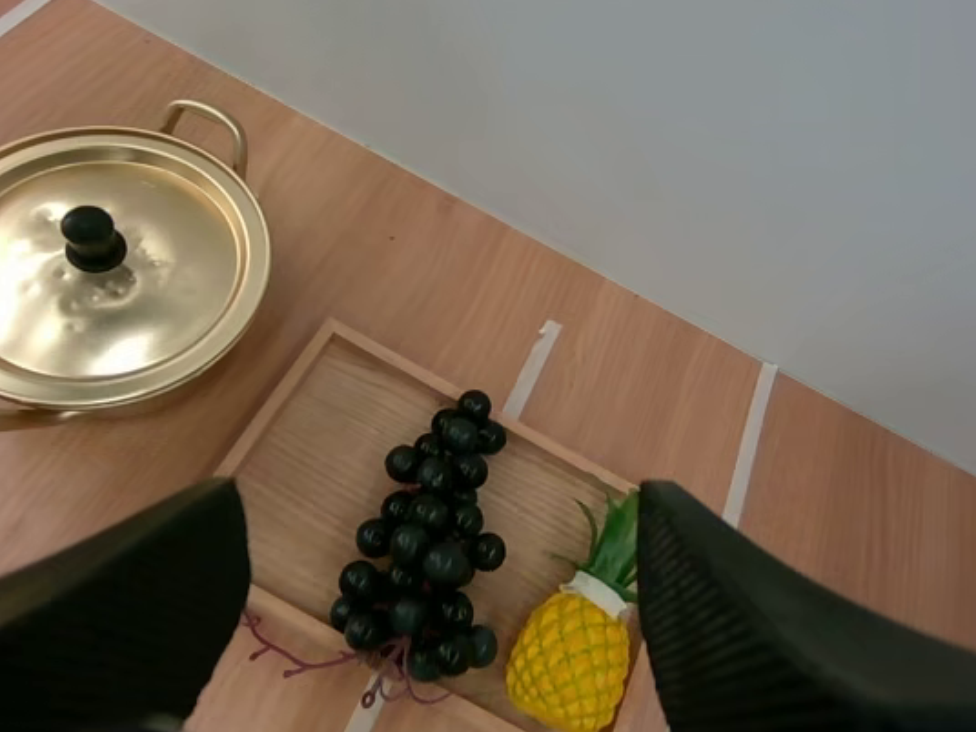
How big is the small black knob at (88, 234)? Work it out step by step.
Physical span ≈ 3.3 cm
Endpoints: (75, 208), (106, 270)
Span in pixels = √((106 - 75)² + (270 - 208)²) = 69 px
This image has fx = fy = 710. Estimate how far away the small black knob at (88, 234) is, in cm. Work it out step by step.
Depth = focal length × physical span / span in pixels = 710 × 3.3 / 69 = 34.0 cm
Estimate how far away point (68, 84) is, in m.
0.493
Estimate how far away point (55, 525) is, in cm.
36.9
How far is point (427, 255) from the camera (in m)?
0.506
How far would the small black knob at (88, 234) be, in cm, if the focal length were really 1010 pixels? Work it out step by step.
Depth = focal length × physical span / span in pixels = 1010 × 3.3 / 69 = 48.3 cm
